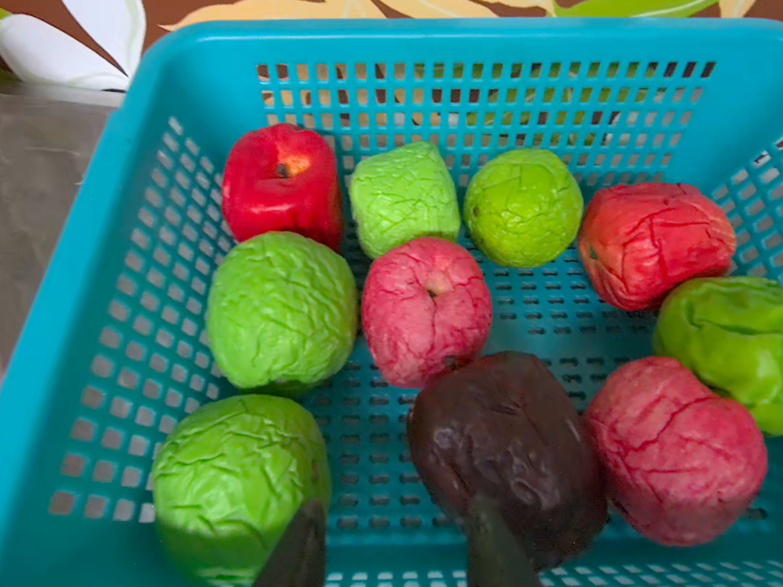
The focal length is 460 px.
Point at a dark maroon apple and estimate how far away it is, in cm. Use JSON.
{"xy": [508, 456], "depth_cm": 17.3}
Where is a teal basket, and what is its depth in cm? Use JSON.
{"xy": [449, 43], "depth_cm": 23.9}
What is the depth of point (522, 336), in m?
0.263
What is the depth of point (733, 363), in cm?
19.2
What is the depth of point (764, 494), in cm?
22.4
